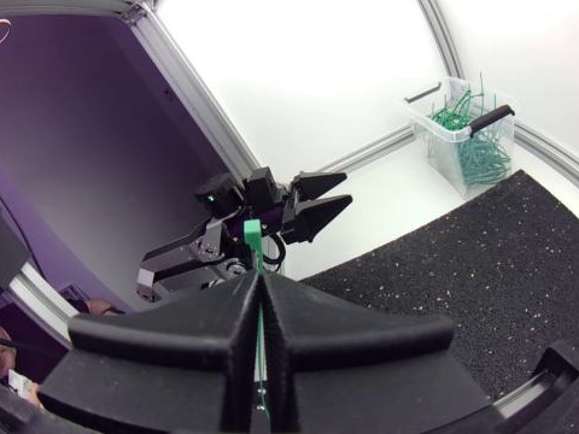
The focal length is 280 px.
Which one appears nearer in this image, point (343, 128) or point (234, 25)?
point (234, 25)

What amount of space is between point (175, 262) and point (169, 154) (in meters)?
1.948

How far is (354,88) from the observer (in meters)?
0.712

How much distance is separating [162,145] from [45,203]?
129.1 cm

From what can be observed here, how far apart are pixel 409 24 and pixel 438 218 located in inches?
22.30

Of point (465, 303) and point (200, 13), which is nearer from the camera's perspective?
point (465, 303)

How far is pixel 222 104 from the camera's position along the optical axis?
0.727 m

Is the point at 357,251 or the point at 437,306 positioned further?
the point at 357,251

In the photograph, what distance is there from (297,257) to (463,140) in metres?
0.436

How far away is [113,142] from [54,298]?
1.825m

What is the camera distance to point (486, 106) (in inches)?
17.10

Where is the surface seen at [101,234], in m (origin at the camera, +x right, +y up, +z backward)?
(-1.038, -0.111, -1.271)

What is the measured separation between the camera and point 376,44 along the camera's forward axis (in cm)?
63.5

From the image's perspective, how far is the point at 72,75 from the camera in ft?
4.164

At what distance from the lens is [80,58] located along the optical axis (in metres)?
1.350

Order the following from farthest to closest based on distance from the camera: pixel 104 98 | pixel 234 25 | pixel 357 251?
pixel 104 98, pixel 234 25, pixel 357 251

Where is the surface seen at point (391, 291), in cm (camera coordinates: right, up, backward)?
(17.4, -12.6, -43.2)

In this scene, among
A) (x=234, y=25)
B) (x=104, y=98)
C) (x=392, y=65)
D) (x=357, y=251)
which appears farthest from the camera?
(x=104, y=98)

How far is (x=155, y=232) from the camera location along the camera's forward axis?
5.580 ft

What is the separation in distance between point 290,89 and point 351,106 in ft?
0.612

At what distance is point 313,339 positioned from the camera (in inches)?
1.59

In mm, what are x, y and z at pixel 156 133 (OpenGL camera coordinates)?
(-1137, 718, -2079)

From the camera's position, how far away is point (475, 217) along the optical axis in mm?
434
